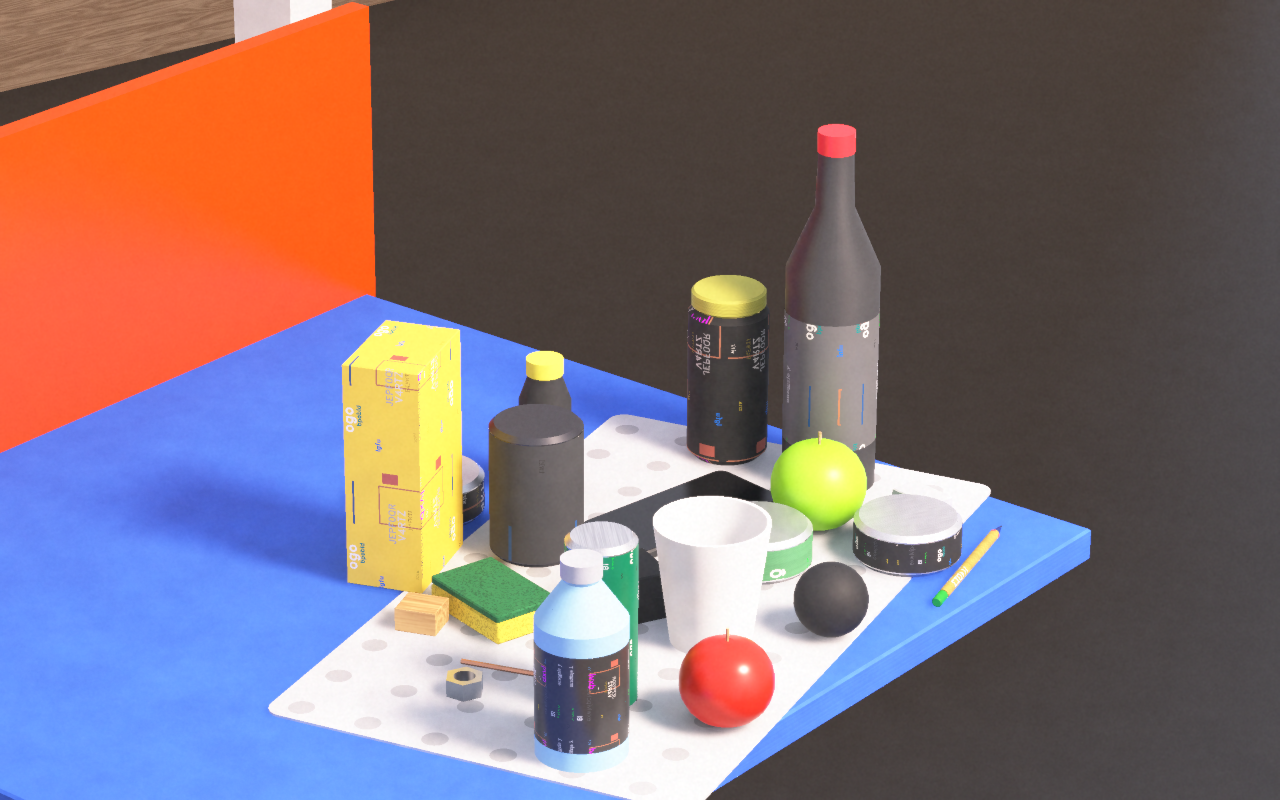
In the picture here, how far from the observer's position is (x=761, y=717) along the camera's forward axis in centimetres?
290.2

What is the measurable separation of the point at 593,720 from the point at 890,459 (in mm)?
2516

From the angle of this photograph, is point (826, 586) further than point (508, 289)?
No

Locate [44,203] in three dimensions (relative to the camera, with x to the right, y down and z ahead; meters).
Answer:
(-0.487, -0.161, 3.286)

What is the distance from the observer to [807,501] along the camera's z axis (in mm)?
3150

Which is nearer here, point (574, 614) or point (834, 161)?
point (574, 614)

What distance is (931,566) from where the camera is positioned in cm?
310.8

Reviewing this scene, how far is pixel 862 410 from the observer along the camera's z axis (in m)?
3.222

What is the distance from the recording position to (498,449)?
3.095m

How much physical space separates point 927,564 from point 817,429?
0.174m

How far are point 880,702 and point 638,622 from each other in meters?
1.673

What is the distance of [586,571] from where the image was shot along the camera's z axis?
278.4cm

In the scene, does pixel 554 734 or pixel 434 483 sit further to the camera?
pixel 434 483

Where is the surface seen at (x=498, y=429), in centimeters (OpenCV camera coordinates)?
(-10.9, 2.3, 309.6)

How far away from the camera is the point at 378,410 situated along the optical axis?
303.0 cm

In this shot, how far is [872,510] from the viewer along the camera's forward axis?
10.305ft

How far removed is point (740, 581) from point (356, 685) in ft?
0.957
